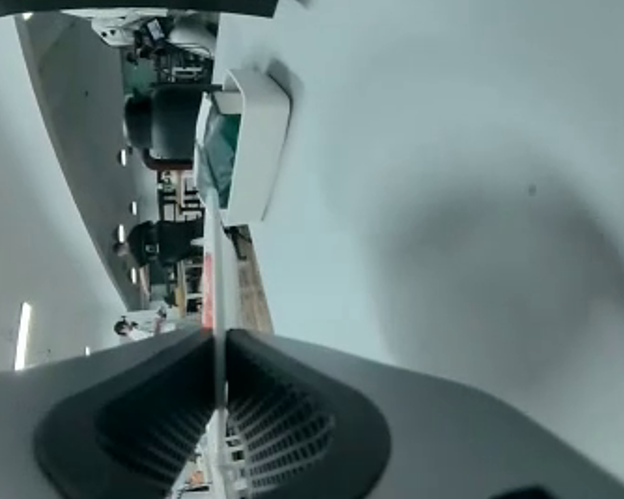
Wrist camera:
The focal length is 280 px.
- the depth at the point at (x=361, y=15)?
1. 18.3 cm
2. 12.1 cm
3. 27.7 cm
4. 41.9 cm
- 1. 18.3 cm
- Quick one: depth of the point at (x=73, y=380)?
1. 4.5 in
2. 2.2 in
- 2. 2.2 in
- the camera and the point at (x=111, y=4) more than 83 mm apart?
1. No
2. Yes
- 2. Yes
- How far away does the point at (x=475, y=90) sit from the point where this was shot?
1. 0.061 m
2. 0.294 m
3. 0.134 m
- 3. 0.134 m
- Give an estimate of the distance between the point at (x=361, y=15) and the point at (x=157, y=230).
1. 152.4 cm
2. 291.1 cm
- 2. 291.1 cm
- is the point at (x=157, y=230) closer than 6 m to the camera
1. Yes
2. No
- 1. Yes
